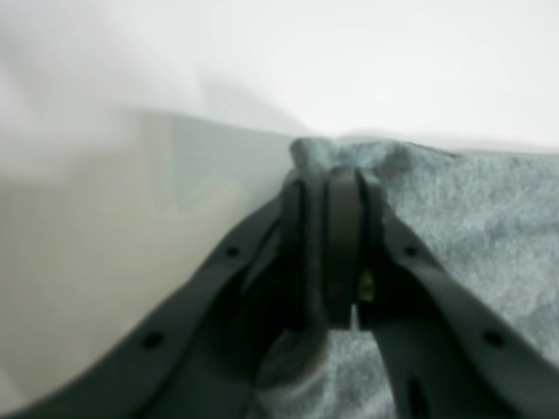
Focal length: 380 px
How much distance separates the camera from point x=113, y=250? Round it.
12 cm.
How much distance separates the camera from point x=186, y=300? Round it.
7 cm.
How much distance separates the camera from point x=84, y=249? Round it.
12 cm.
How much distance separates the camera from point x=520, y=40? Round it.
14 cm.
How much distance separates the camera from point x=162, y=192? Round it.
12 cm.
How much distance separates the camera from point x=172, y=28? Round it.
12 cm.
